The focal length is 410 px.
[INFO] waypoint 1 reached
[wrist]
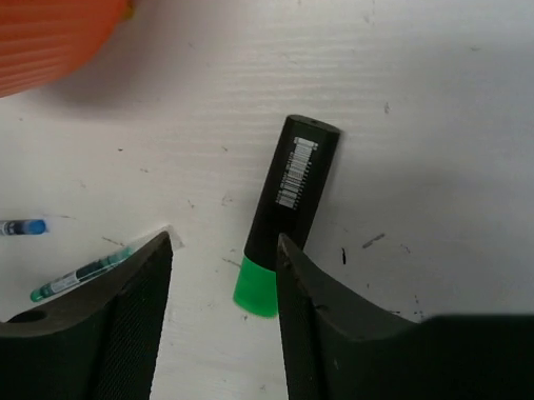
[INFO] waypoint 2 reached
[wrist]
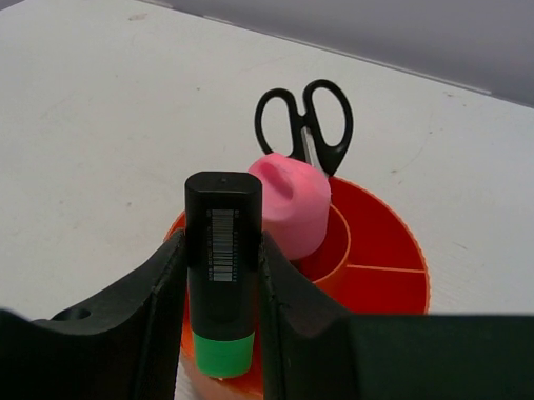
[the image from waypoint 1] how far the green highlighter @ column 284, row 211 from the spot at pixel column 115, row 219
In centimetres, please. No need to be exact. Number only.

11

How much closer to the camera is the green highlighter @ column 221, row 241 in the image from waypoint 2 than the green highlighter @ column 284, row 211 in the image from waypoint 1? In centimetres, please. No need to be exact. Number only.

5

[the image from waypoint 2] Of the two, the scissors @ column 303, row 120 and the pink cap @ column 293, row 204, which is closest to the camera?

pink cap

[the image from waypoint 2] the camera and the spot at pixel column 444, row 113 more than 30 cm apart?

yes

